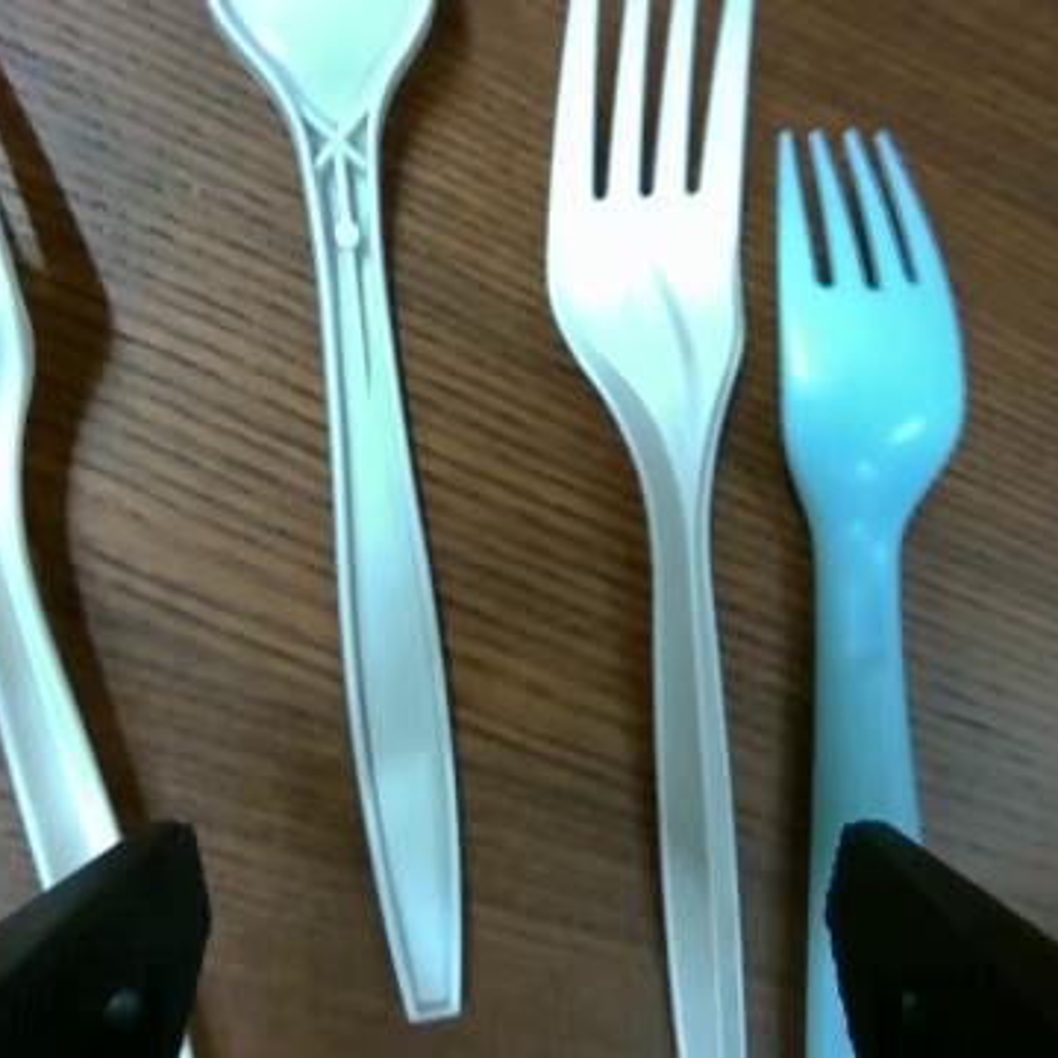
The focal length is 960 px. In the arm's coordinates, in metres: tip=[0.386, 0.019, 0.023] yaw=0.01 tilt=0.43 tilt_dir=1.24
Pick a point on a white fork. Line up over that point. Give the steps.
White fork: at (639, 245)
Going straight down, the gripper lands at: (480, 761)
Gap right in the picture ≈ 0.020 m
Gap up in the picture ≈ 0.071 m
Picture right, in the arm's axes = (cos(yaw), sin(yaw)) = (cos(0.01), sin(0.01)) = (1.000, 0.010)
Picture up, in the arm's axes = (-sin(yaw), cos(yaw)) = (-0.010, 1.000)
Move = gap right * picture right + gap up * picture up = 0.020 * (1.000, 0.010) + 0.071 * (-0.010, 1.000) = (0.019, 0.071) m
New position = tip + move = (0.386, 0.019) + (0.019, 0.071) = (0.405, 0.090) m
Length of the move = sqrt(0.019^2 + 0.071^2) = 0.073 m
Lined up before the move (within 0.02 m)? 0.073 >= 0.02, so no
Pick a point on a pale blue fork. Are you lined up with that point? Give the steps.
Pale blue fork: at (868, 321)
Going straight down, the gripper lands at: (480, 761)
Gap right in the picture ≈ 0.050 m
Gap up in the picture ≈ 0.061 m
Picture right, in the arm's axes = (cos(yaw), sin(yaw)) = (cos(0.01), sin(0.01)) = (1.000, 0.010)
Picture up, in the arm's axes = (-sin(yaw), cos(yaw)) = (-0.010, 1.000)
Move = gap right * picture right + gap up * picture up = 0.050 * (1.000, 0.010) + 0.061 * (-0.010, 1.000) = (0.049, 0.061) m
New position = tip + move = (0.386, 0.019) + (0.049, 0.061) = (0.435, 0.080) m
Length of the move = sqrt(0.049^2 + 0.061^2) = 0.078 m
Lined up (within 0.02 m)? 0.078 >= 0.02, so no
